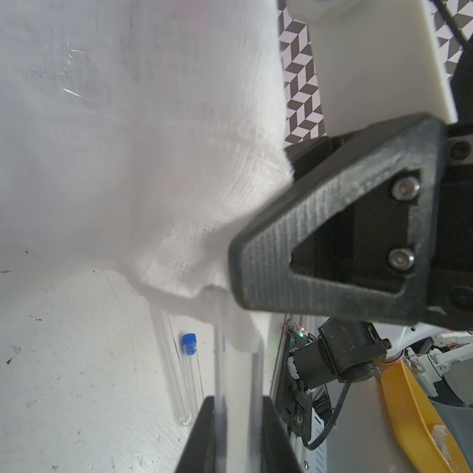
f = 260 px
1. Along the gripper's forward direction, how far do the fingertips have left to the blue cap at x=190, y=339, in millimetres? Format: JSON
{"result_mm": 169}
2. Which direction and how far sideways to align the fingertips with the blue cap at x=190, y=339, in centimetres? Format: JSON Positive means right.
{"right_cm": -3.8}
